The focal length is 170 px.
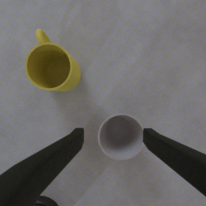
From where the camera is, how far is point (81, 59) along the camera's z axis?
0.337m

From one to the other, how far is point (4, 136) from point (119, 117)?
9.54 inches

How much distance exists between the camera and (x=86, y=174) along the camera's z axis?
13.78 inches

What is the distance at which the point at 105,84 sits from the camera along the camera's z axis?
0.339m

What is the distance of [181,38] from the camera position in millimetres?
333

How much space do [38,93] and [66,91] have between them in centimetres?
5.9

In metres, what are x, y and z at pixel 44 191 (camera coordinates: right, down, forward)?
(-0.125, 0.188, 0.353)

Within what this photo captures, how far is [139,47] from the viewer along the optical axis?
33.4cm

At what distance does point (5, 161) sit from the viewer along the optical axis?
1.149ft

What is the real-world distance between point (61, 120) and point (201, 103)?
0.951ft

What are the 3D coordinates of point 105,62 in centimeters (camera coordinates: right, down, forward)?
(0.4, -8.2, 33.7)

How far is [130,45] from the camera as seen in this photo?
33.4 cm

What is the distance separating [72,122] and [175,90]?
0.221 meters

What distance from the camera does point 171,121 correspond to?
0.342m
